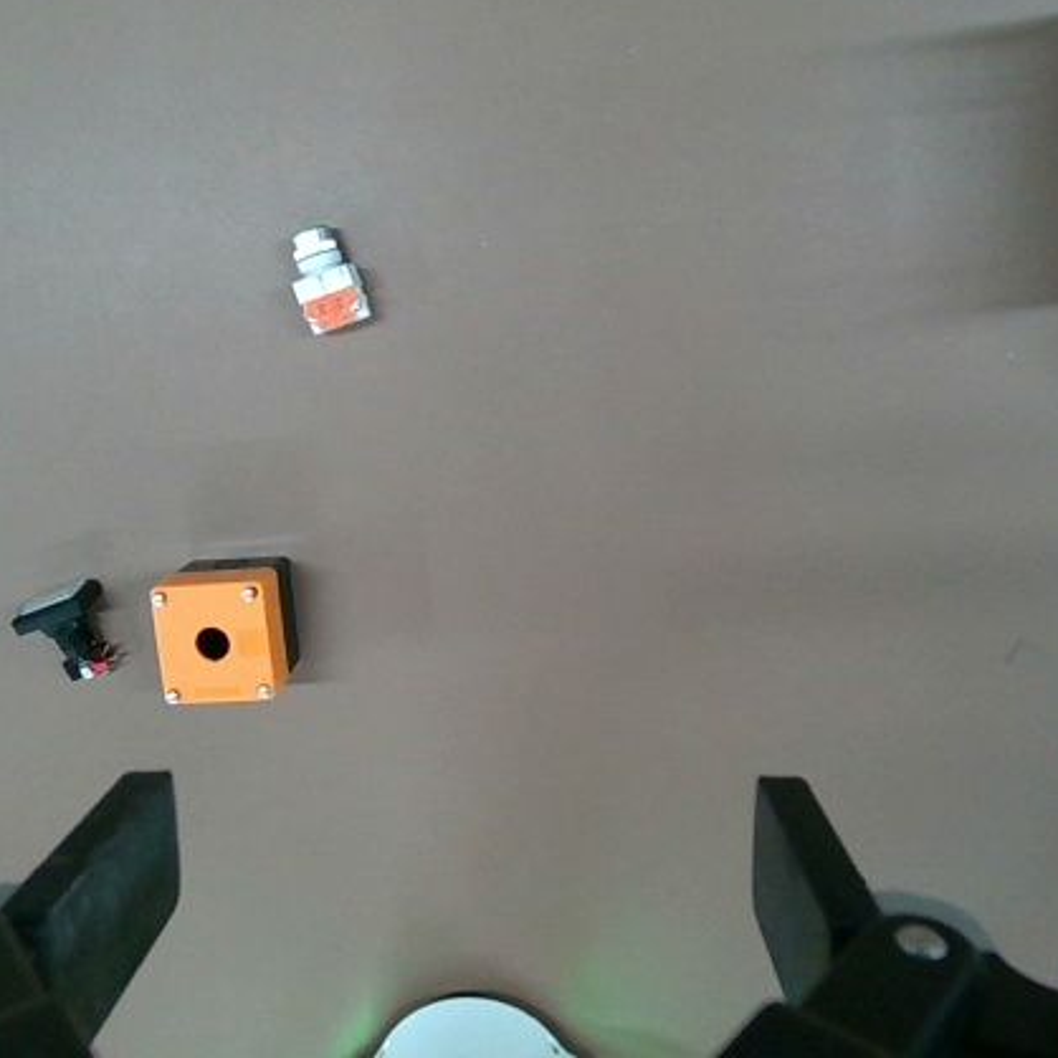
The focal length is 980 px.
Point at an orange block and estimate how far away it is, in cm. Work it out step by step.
Location: (224, 613)
Edges: (218, 561), (232, 702)
Apparent size = sqrt((232 - 218)^2 + (702 - 561)^2) = 142 px
Actual size: about 8.9 cm
Depth = focal length * actual size / apparent size = 980 * 8.9 / 142 = 61.4 cm
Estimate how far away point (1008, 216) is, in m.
0.613
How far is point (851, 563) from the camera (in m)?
0.651
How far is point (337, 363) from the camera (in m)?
0.639
